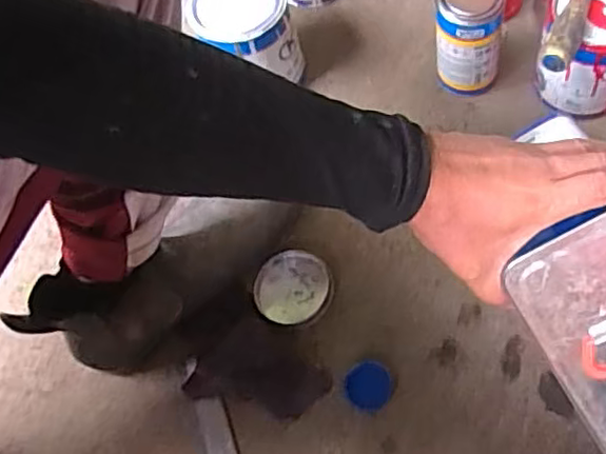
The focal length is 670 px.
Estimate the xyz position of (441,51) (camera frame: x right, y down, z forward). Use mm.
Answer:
(151, -193, 701)

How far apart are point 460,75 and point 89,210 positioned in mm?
420

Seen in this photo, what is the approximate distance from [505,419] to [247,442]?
23.9 centimetres

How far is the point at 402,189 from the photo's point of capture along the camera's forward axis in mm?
380

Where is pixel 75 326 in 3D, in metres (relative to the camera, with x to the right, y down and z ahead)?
(-0.178, 0.076, 0.578)

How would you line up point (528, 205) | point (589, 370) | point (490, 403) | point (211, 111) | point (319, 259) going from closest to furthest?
point (211, 111) < point (528, 205) < point (589, 370) < point (490, 403) < point (319, 259)

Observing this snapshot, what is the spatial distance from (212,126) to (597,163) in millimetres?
223

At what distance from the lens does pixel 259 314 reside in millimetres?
669

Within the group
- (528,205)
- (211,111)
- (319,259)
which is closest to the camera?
(211,111)

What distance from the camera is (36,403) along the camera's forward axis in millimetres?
710

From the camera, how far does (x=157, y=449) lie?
0.668 m

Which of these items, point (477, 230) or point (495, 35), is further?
point (495, 35)

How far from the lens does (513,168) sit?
0.381 m

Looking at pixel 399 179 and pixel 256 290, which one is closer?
pixel 399 179

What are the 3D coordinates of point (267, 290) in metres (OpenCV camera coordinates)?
(-0.033, 0.061, 0.693)

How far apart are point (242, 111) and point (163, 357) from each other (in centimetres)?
39.2

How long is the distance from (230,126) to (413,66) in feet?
1.613

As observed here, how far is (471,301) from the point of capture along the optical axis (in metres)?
0.661

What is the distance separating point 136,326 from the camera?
2.051 ft

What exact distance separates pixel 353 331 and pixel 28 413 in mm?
321

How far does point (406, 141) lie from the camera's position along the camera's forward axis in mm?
380

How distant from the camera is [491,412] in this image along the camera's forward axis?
2.047 ft

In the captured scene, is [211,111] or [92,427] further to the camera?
[92,427]
